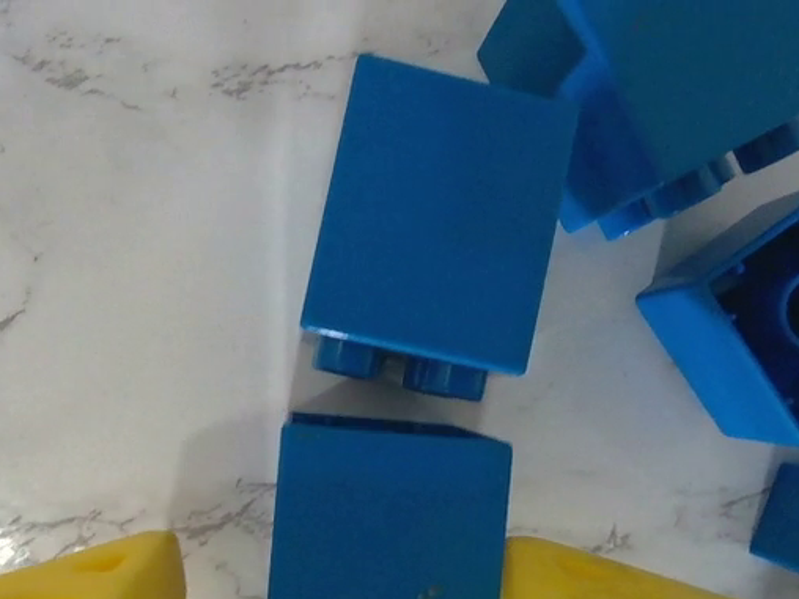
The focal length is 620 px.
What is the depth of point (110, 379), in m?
0.111
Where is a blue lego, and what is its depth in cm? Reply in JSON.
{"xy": [390, 514], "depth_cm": 8.3}
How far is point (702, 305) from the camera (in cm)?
9.5
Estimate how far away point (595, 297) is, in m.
0.117
